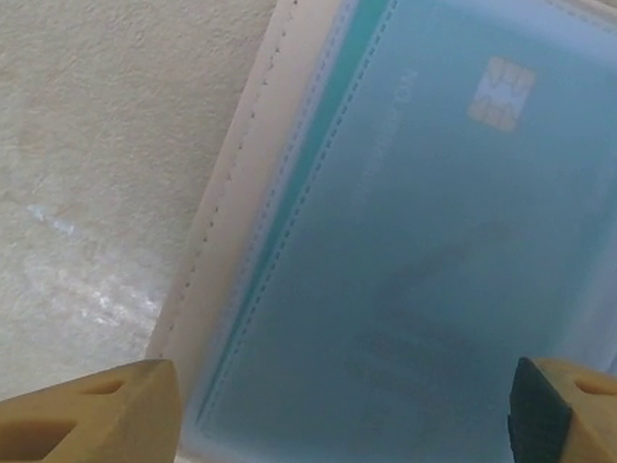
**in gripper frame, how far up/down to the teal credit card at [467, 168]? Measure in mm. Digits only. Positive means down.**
-28

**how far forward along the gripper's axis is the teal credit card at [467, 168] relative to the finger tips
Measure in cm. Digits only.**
2.3

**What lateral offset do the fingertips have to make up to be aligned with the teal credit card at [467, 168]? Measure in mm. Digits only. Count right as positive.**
21

